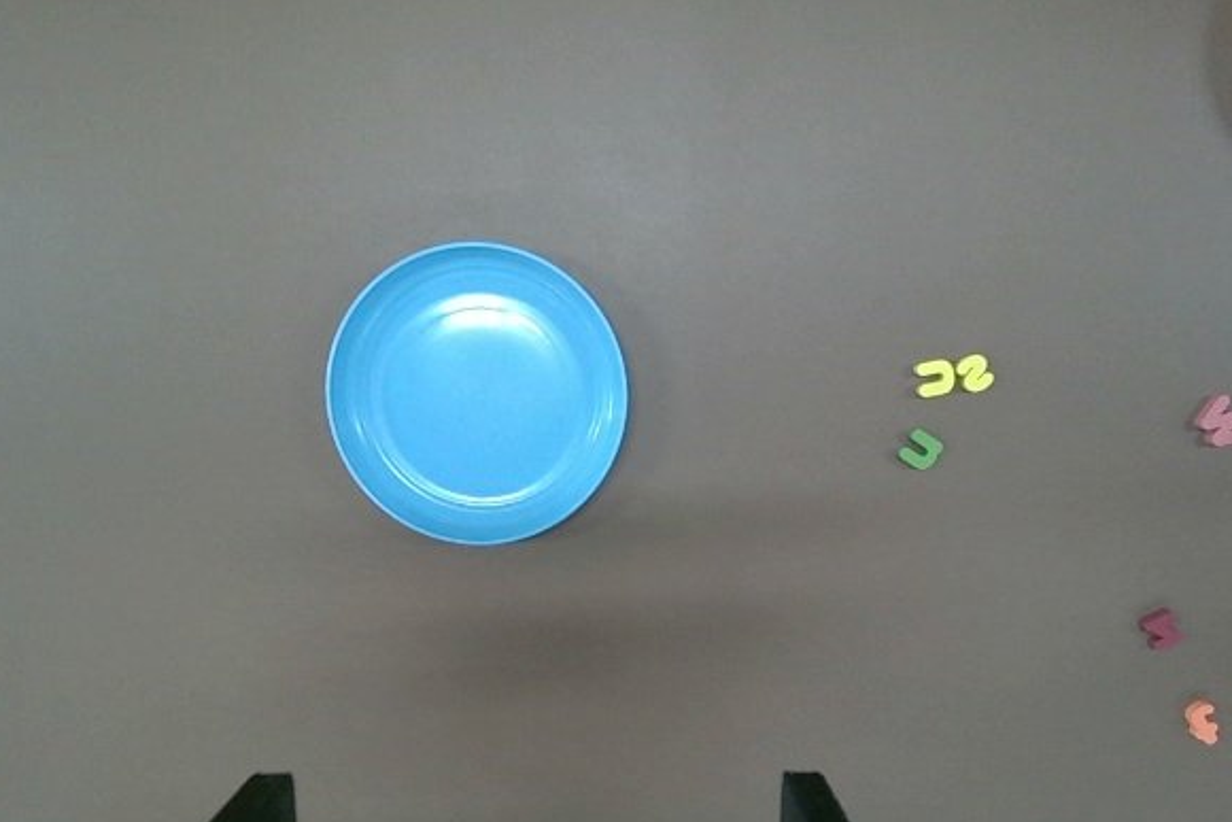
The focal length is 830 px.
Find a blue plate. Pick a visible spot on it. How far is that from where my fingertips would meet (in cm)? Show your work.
Where the fingertips would meet: pixel (541, 790), depth: about 16.4 cm
Blue plate: pixel (474, 368), depth: about 55.2 cm
Forward = object depth - fingertip depth = 55.2 - 16.4 = 38.8 cm
Right of the fingertips: about -6.9 cm
Down from the fingertips: about -13.6 cm
Straight-line distance = sqrt(forward^2 + right^2 + down^2) = sqrt(38.8^2 + (-6.9)^2 + (-13.6)^2) = 41.7 cm
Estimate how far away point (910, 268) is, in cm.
54.2
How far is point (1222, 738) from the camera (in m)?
0.59
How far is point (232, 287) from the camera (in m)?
0.55
